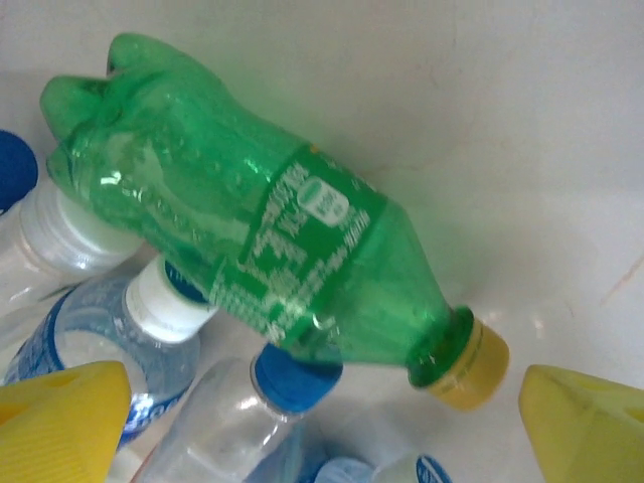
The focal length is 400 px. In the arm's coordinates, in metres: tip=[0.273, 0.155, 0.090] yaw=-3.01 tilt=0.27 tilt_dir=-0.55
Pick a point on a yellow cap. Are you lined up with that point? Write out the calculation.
Yellow cap: at (473, 367)
Spot straight below the gripper: (339, 341)
Offset right in the image ≈ 0.039 m
Offset up in the image ≈ -0.013 m
Image right, in the arm's axes = (cos(yaw), sin(yaw)) = (cos(-3.01), sin(-3.01)) = (-0.991, -0.131)
Image up, in the arm's axes = (-sin(yaw), cos(yaw)) = (0.131, -0.991)
Move = offset right × image right + offset up × image up = 0.039 × (-0.991, -0.131) + (-0.013) × (0.131, -0.991) = (-0.040, 0.008) m
Goal = tip + move = (0.273, 0.155) + (-0.040, 0.008) = (0.233, 0.163) m
Distance to move = √((-0.040)² + 0.008²) = 0.041 m
Lined up (within 0.02 m)? 0.041 ≥ 0.02, so no
